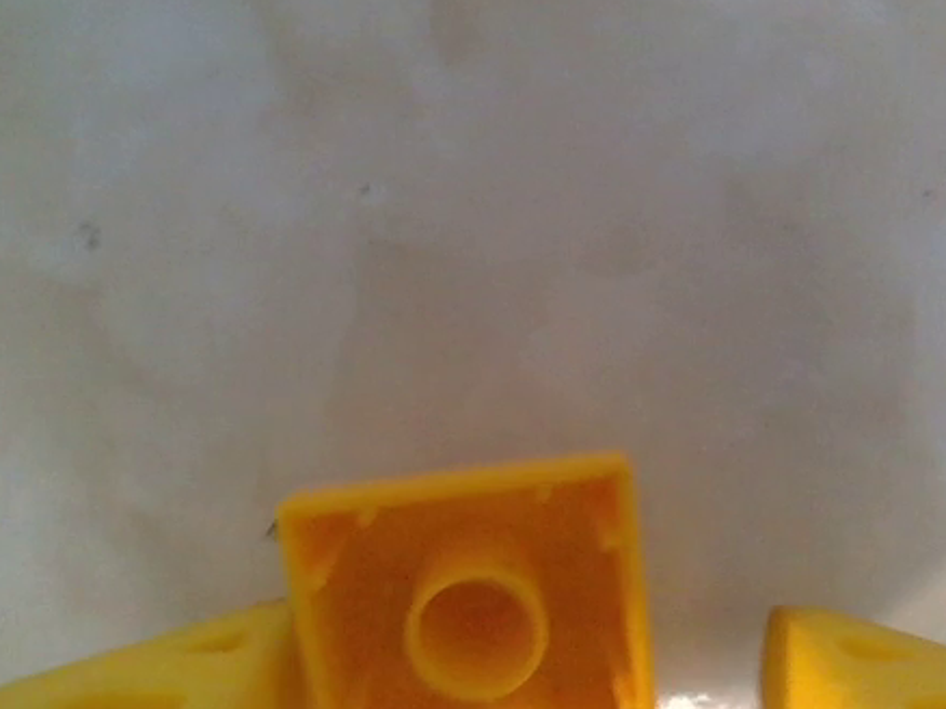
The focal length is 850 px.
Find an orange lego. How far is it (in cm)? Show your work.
Location: (471, 604)
Edges: (311, 686), (648, 649)
Span in the image = sqrt((648 - 311)**2 + (686 - 649)**2) = 339 px
Real span ~ 3.1 cm
Distance from the camera = focal length * real span / span in the image = 850 * 3.1 / 339 = 7.8 cm
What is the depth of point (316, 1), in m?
0.090
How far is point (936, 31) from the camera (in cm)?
9.3
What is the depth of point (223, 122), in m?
0.092
